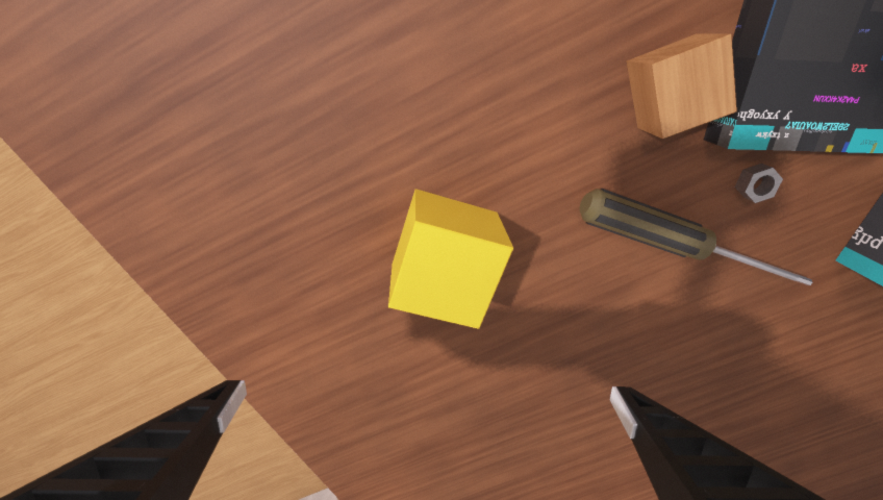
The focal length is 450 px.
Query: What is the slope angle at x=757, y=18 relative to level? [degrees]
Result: 90 deg.
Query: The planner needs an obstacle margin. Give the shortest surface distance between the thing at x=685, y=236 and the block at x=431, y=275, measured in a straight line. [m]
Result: 0.040 m.
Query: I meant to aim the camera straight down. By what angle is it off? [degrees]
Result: 26 deg.
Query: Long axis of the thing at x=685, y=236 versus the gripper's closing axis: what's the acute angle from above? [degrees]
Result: 19 deg.
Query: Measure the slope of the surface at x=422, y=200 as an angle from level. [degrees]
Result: 90 deg.
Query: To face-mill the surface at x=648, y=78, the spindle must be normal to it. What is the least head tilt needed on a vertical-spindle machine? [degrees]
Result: 90 deg.
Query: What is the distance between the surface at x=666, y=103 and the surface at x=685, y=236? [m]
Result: 0.071 m.
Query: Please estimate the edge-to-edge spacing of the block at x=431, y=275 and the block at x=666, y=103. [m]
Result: 0.077 m.
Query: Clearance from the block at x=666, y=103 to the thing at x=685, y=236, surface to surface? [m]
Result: 0.031 m.
